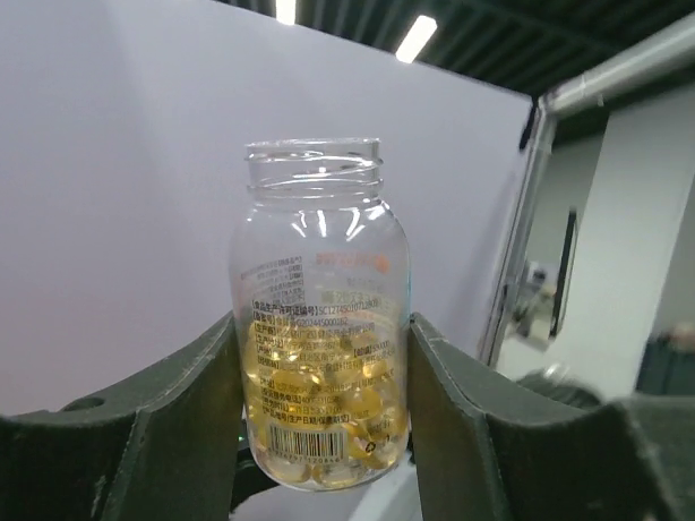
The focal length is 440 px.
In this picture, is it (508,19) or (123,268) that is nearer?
(123,268)

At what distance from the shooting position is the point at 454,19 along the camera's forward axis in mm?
3359

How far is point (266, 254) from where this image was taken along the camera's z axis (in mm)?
108

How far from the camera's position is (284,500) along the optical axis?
2.857 feet

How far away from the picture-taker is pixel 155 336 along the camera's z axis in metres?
0.781

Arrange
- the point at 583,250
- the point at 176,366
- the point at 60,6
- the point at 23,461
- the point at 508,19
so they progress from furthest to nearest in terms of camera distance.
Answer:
the point at 583,250, the point at 508,19, the point at 60,6, the point at 176,366, the point at 23,461

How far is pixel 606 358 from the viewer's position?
3039 millimetres

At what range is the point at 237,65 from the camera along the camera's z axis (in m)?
0.663

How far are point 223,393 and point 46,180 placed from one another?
74.0cm

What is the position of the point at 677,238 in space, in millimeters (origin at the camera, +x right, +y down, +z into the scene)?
(2118, -141, 2819)

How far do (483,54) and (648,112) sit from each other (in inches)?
51.83

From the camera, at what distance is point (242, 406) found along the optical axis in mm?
132

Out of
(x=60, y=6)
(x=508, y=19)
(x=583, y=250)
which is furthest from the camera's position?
(x=583, y=250)

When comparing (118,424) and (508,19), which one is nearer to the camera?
(118,424)

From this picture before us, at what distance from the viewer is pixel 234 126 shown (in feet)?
2.236

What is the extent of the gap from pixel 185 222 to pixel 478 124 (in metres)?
0.497

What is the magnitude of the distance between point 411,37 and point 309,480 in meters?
3.976

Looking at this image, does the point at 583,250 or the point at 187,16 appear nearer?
the point at 187,16

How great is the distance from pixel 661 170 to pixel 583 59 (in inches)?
43.46

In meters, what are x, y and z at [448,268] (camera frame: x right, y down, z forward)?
(0.169, 0.014, 0.741)

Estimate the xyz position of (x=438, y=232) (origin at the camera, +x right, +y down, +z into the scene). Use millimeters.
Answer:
(150, -45, 731)

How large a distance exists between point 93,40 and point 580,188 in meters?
3.849

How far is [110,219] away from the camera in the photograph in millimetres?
707
